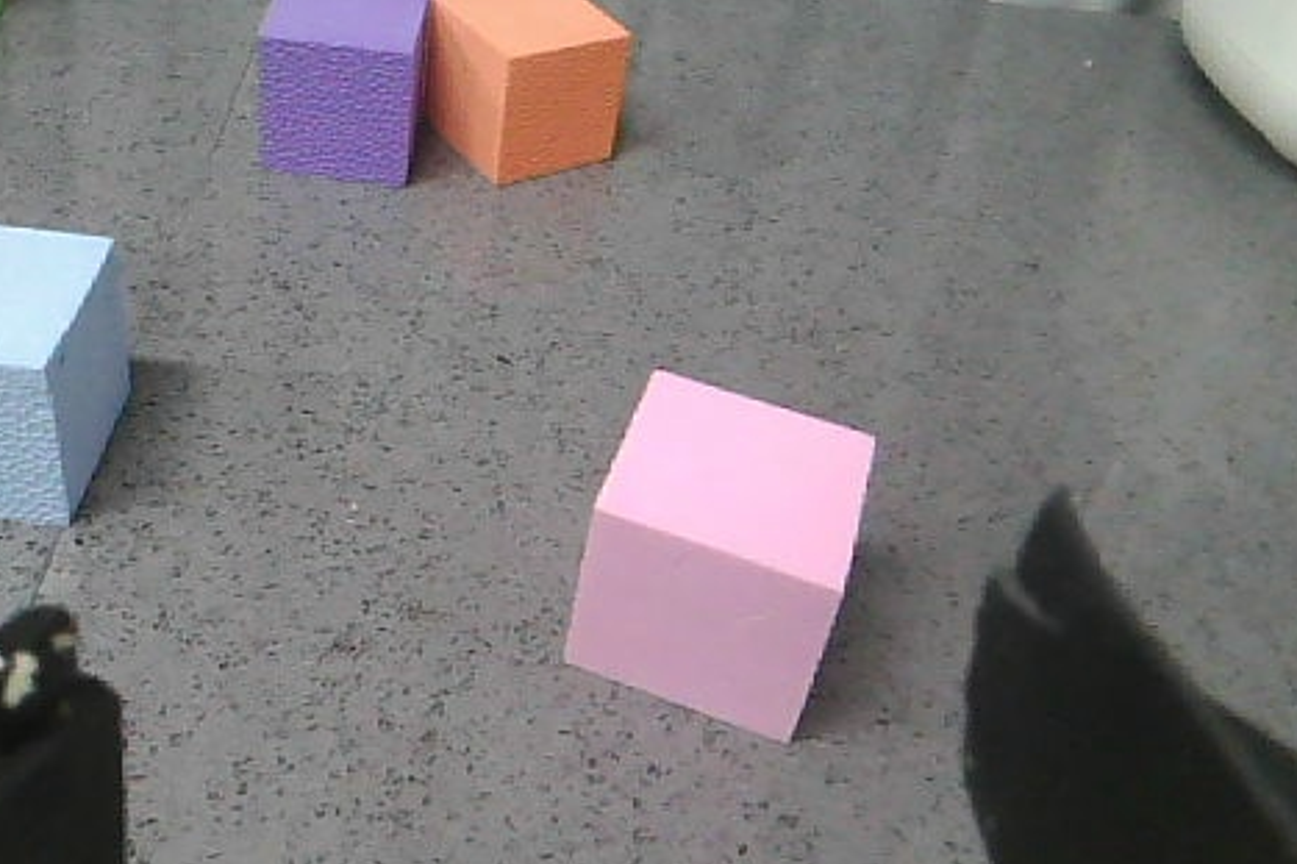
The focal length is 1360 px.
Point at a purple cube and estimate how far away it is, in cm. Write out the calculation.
Position in the image: (342, 40)
Endpoints: (263, 68), (420, 88)
Span in the image = √((420 - 263)² + (88 - 68)²) = 158 px
Actual span ≈ 6.1 cm
Depth = focal length · actual span / span in the image = 1360 · 6.1 / 158 = 52.5 cm
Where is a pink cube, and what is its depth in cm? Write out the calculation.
Position in the image: (726, 512)
Endpoints: (670, 698), (768, 403)
Span in the image = √((768 - 670)² + (698 - 403)²) = 311 px
Actual span ≈ 8.2 cm
Depth = focal length · actual span / span in the image = 1360 · 8.2 / 311 = 35.9 cm
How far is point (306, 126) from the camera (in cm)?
53.9
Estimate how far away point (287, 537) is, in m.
0.396
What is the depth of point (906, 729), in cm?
36.3
